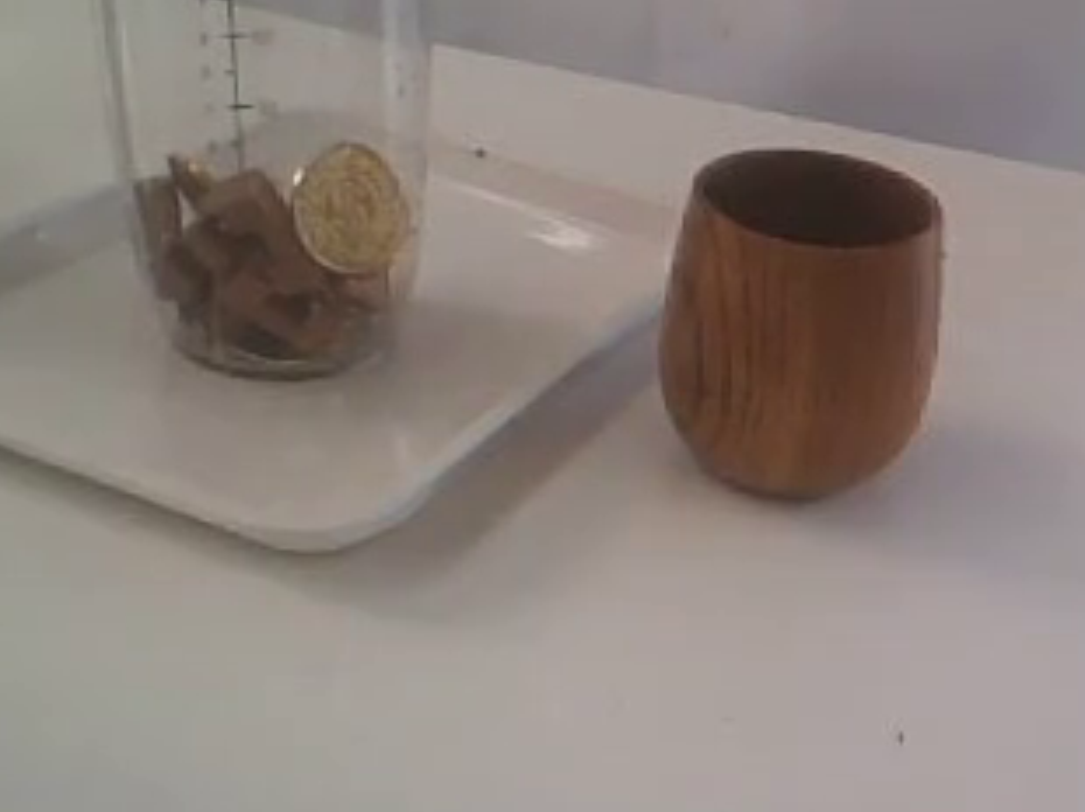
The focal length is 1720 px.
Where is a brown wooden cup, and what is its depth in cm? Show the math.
Location: (799, 327)
Opposite edges: (771, 499), (829, 151)
Apparent span = √((829 - 771)² + (499 - 151)²) = 353 px
Physical span ≈ 9.4 cm
Depth = focal length × physical span / apparent span = 1720 × 9.4 / 353 = 45.8 cm
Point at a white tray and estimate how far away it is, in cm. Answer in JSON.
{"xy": [68, 351], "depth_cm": 49.4}
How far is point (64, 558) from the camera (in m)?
0.414
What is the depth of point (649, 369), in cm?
52.6
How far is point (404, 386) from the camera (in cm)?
49.7
